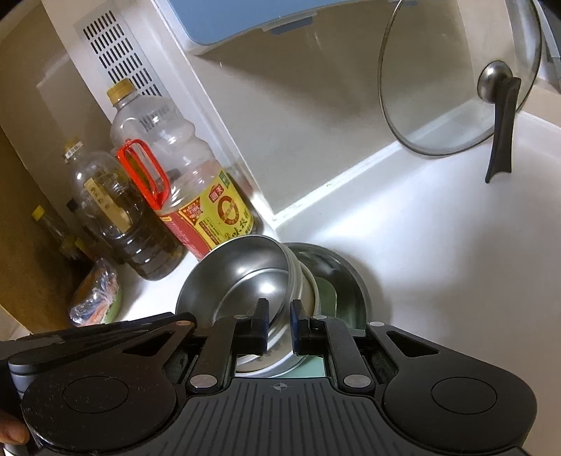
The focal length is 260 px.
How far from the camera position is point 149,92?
362 mm

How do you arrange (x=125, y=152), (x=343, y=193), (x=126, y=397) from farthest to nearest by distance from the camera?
(x=343, y=193)
(x=125, y=152)
(x=126, y=397)

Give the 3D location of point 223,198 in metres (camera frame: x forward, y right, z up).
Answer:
(0.335, -0.071, 0.059)

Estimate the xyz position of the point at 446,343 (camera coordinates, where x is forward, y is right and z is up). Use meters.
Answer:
(0.193, 0.156, -0.093)

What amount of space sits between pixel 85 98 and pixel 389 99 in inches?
20.82

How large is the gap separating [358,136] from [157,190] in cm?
26.5

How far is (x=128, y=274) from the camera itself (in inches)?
20.08

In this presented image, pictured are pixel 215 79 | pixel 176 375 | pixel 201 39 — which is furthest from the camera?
pixel 215 79

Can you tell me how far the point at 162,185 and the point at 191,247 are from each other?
10.1 centimetres

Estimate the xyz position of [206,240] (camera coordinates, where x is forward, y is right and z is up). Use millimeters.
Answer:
(346, -96, 4)

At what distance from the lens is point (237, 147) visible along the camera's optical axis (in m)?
0.262

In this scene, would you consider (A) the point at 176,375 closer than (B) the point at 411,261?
Yes

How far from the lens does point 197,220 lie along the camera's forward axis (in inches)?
12.78

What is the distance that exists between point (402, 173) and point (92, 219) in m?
0.507

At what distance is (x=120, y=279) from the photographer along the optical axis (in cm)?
51.3

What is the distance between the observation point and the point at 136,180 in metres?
0.284

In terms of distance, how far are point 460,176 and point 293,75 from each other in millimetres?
284

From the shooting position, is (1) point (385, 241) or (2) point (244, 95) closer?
(2) point (244, 95)

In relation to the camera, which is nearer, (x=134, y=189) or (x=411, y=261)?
(x=411, y=261)

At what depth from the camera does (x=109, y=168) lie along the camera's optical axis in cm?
34.1

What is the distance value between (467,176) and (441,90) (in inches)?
5.81

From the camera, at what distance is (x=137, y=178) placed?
0.282 meters

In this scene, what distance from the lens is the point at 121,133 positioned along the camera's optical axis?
0.257 m
